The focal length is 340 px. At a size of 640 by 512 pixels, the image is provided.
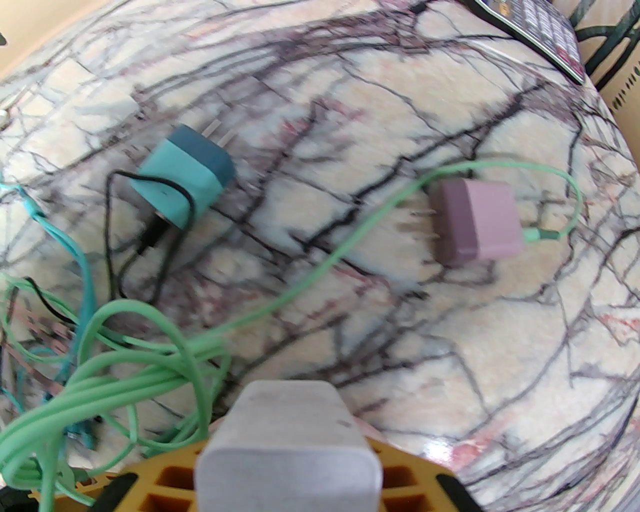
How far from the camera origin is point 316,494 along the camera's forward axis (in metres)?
0.047

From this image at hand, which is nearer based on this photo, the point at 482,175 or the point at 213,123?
the point at 482,175

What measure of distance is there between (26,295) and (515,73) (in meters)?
0.417

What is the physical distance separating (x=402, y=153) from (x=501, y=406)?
16.1 centimetres

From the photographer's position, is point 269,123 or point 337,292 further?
point 269,123

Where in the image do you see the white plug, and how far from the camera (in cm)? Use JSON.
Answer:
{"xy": [290, 424], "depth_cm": 6.1}

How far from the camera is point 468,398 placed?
6.04 inches

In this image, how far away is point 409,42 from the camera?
0.645 feet

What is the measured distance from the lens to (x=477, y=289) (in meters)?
0.164

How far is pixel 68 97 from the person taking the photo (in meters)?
0.219

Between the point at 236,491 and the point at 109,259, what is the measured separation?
0.177 m

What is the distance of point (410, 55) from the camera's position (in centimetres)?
19.4

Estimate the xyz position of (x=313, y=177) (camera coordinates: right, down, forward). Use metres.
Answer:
(0.014, -0.045, 0.183)

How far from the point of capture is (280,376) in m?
0.166

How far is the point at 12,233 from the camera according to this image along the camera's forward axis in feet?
0.659

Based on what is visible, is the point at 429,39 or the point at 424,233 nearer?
the point at 424,233

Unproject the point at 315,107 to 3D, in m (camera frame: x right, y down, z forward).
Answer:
(0.017, -0.094, 0.191)

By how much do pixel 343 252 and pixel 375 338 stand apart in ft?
0.156
